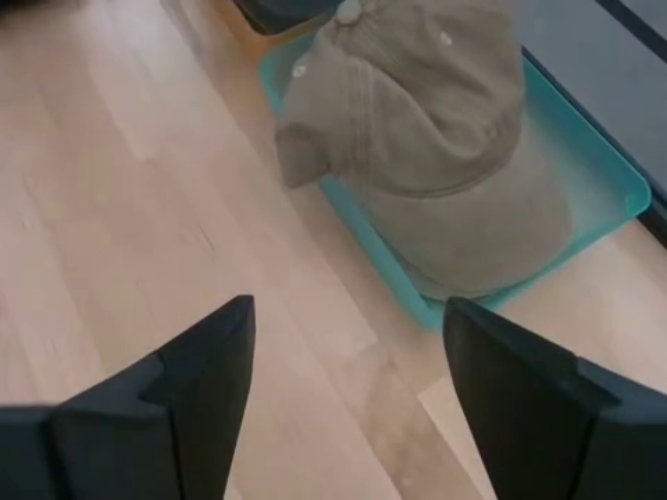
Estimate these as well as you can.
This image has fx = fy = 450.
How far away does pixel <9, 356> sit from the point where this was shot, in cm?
Approx. 32.7 centimeters
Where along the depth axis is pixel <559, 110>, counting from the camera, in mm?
Approx. 356 millimeters
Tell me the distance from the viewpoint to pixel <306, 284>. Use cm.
Approx. 35.6 centimeters
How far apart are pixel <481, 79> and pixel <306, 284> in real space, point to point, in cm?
Approx. 18.8 centimeters
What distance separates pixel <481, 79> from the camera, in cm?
Approx. 27.7 centimeters
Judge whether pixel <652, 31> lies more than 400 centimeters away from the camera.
No
